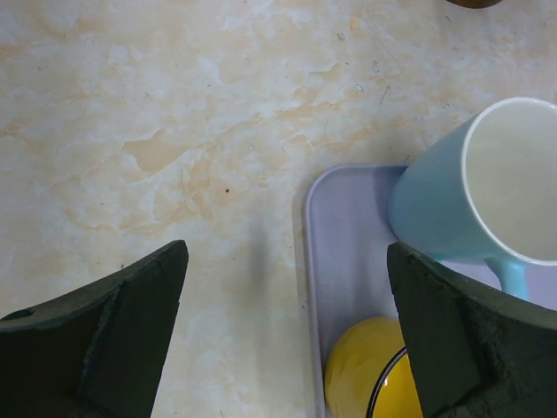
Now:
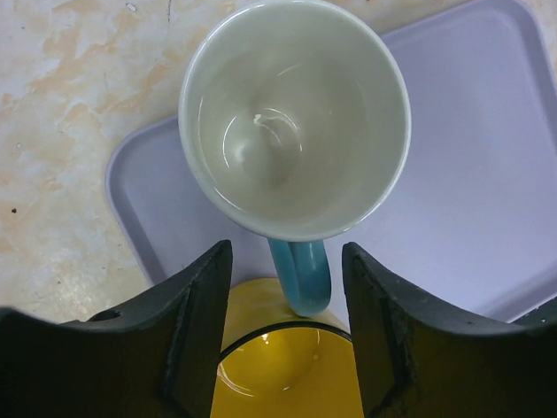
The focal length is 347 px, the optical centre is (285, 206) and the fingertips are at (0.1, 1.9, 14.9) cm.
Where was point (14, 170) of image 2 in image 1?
[240, 162]
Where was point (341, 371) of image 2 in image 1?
out of view
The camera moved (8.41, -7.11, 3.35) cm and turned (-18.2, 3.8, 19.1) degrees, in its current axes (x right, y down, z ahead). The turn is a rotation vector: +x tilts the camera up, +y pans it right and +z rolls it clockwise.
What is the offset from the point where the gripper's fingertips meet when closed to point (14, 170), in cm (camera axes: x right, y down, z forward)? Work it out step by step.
Match in image 1: (240, 162)
Lens distortion: small
Without the rotation = (240, 162) rotated by (18.2, -3.8, -19.1) degrees = (179, 66)
Parallax in x = 179 - 14 = 165 px
Pixels from centre = 179 - 285 = -106 px
Depth = (focal length × move right - pixels from centre × move ahead) / parallax = (347 × 8.41 - (-106) × 3.35) / 165 = (2918.27 - (-355.1)) / 165 = 3273.37 / 165 = 19.8 cm
Right of the camera ≈ -15.7 cm
Down from the camera ≈ -2.1 cm
Offset = (right, down, depth) - fingertips = (-15.7, -2.1, 19.8) - (0.1, 1.9, 14.9) = (-15.8, -4.0, 4.9) cm
Would the fingertips close on that exact spot? no
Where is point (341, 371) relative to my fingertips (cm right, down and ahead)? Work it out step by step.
Match in image 1: out of view, so can't triangulate
Depth ≈ 19.8 cm
Right of the camera = (x - centre x) × depth / focal length = (341 - 285) × 19.8 / 347 = 3.2 cm
Down from the camera = (y - centre y) × depth / focal length = (371 - 206) × 19.8 / 347 = 9.4 cm
Offset = (right, down, depth) - fingertips = (3.2, 9.4, 19.8) - (0.1, 1.9, 14.9) = (3.1, 7.5, 4.9) cm
Would the fingertips close on that exact spot? no
